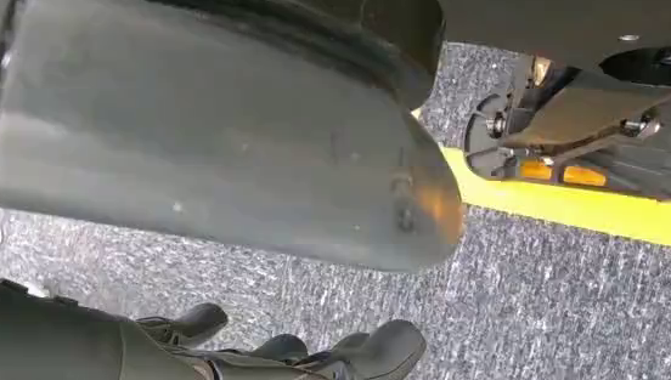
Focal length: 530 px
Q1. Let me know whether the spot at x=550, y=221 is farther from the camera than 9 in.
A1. Yes

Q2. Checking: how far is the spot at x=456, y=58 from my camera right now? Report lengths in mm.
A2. 653 mm

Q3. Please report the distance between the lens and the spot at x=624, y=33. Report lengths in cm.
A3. 17.6 cm

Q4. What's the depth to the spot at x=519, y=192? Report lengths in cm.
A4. 58.3 cm

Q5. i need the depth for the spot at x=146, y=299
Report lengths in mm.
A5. 922 mm

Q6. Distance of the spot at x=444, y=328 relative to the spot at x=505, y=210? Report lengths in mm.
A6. 150 mm

